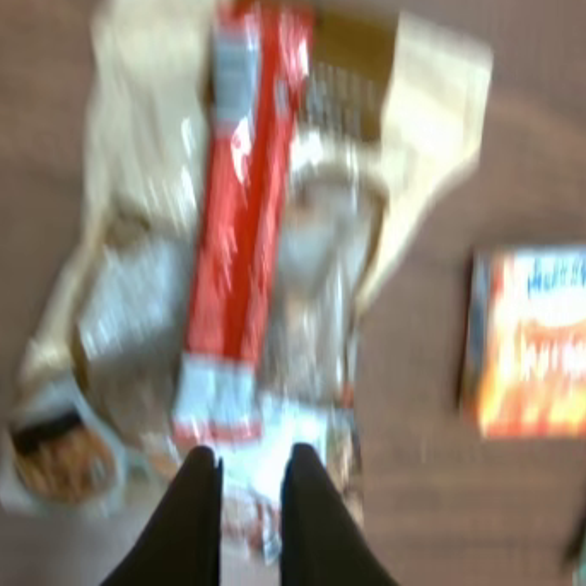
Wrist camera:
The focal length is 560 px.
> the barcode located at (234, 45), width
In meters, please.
About 0.015 m across.
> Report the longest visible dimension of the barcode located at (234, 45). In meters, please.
It measures roughly 0.032 m.
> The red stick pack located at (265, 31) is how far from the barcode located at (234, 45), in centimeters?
About 1.1 cm apart.
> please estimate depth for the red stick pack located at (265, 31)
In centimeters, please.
It's roughly 19.0 cm from the lens.
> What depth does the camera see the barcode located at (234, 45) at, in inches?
Looks like 7.5 in.
